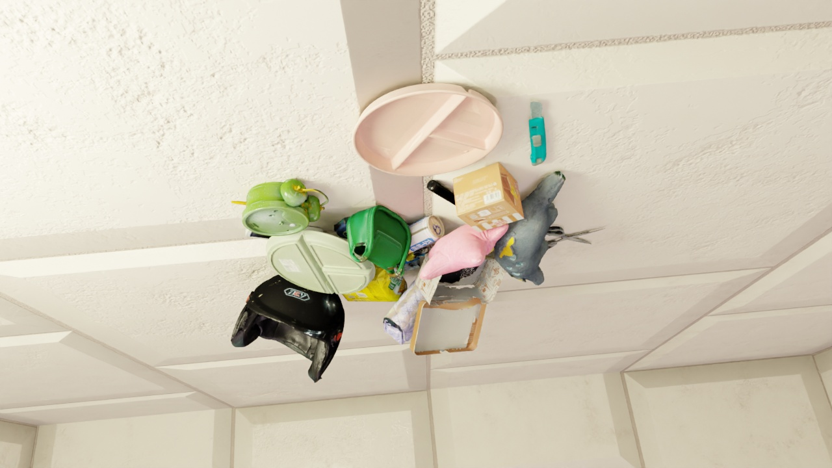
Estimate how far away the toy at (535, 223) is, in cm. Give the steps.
Edges: (557, 170), (533, 283)
Actual span ≈ 23.3 cm
Span in pixels = √((557 - 533)² + (283 - 170)²) = 116 px
Focal length ≈ 600 px
Distance = focal length · actual span / span in pixels = 600 · 23.3 / 116 = 120.5 cm
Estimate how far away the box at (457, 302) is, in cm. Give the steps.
Edges: (492, 252), (451, 352)
Actual span ≈ 24.2 cm
Span in pixels = √((492 - 451)² + (352 - 252)²) = 108 px
Distance = focal length · actual span / span in pixels = 600 · 24.2 / 108 = 134.4 cm
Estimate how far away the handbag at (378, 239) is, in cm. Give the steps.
Edges: (381, 205), (381, 268)
Actual span ≈ 12.2 cm
Span in pixels = 268 - 205 = 63 px
Distance = focal length · actual span / span in pixels = 600 · 12.2 / 63 = 116.2 cm
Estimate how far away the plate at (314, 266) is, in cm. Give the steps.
Edges: (266, 248), (374, 275)
Actual span ≈ 22.8 cm
Span in pixels = √((374 - 266)² + (275 - 248)²) = 111 px
Distance = focal length · actual span / span in pixels = 600 · 22.8 / 111 = 123.2 cm
